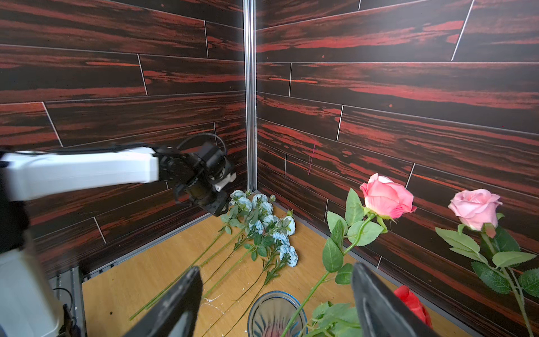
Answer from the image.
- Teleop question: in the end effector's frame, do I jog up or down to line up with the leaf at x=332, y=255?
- down
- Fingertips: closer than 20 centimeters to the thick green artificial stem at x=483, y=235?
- no
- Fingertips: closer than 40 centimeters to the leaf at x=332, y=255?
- yes
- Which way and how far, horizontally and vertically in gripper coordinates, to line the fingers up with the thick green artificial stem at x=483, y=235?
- right: 33.2 centimeters, down: 13.6 centimeters
